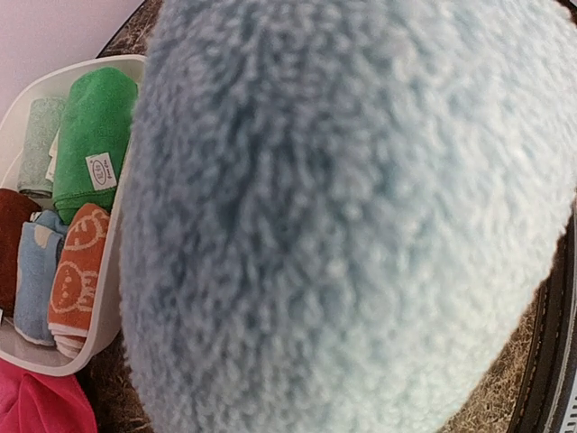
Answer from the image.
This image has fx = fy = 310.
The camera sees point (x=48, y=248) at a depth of 25.5 cm.
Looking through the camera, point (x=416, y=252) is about 4.3 cm away.
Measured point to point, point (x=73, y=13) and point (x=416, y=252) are 59.8 cm apart.
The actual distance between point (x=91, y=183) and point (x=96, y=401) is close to 23.7 cm.
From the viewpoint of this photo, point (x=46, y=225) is 26.7 cm away.
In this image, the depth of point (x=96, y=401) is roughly 25.7 cm.
